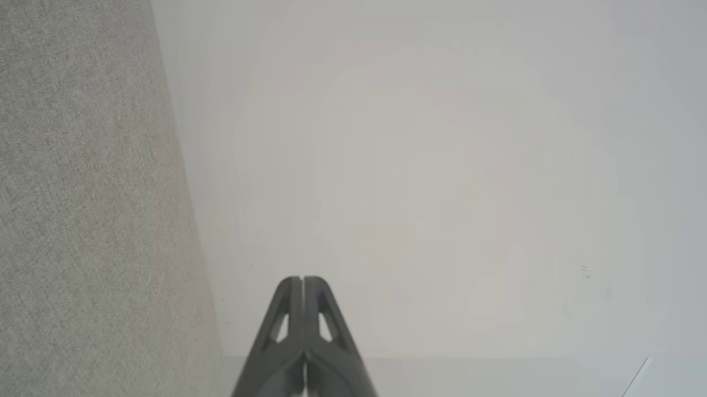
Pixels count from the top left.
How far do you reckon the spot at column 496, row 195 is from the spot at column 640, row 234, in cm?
21.4 cm
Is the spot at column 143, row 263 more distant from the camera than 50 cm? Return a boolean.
false
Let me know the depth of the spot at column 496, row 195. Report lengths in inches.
22.8 in
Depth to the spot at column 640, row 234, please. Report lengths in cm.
60.0 cm
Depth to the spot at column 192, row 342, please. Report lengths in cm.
35.3 cm
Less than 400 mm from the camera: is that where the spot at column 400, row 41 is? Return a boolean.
false
